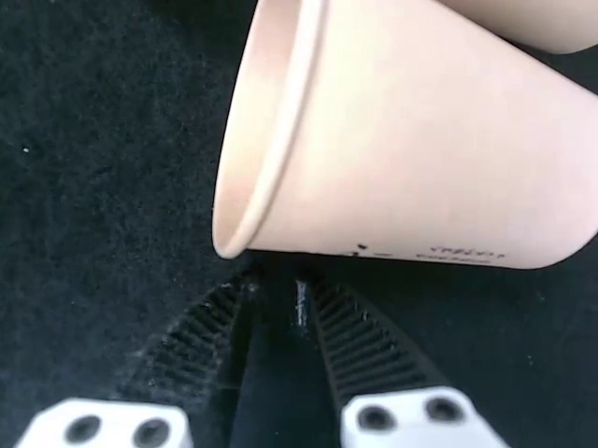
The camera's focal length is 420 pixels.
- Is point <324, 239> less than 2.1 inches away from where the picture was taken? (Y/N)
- N
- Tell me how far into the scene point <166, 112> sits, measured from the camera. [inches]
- 5.3 inches
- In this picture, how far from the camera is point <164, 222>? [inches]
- 5.2 inches
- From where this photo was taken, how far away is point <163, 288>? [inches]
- 5.2 inches
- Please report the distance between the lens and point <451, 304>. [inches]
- 5.6 inches
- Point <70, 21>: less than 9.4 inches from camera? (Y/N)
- Y
